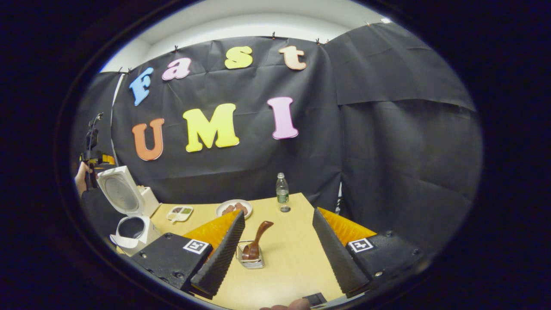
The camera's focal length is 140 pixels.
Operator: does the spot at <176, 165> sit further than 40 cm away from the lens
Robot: Yes
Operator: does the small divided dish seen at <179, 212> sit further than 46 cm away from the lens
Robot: Yes
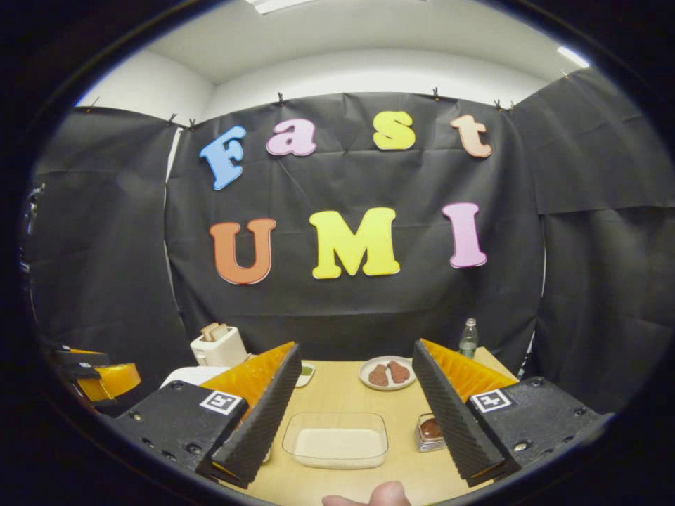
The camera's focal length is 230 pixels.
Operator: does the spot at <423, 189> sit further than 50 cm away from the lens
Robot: Yes
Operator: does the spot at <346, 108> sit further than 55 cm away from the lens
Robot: Yes
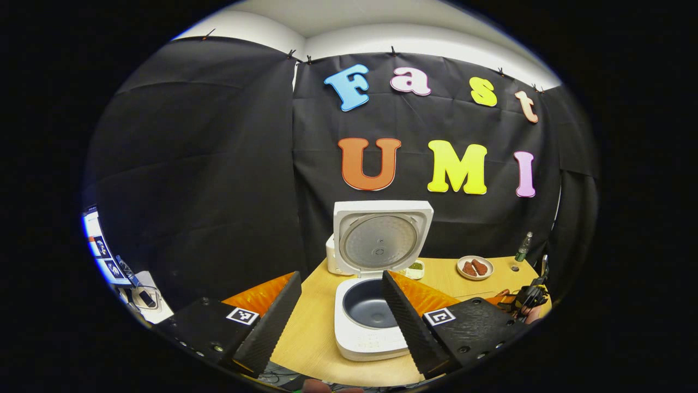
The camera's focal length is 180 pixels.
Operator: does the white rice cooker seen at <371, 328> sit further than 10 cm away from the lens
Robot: Yes
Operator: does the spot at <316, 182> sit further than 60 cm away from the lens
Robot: Yes
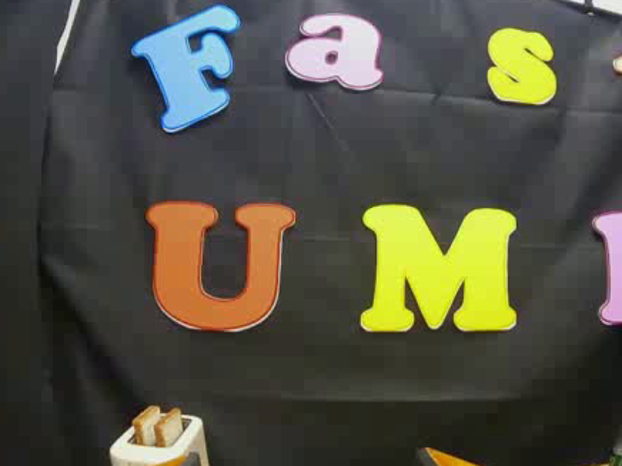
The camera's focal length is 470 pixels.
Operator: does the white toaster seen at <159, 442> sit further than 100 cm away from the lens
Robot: No
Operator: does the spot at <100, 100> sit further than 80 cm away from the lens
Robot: Yes
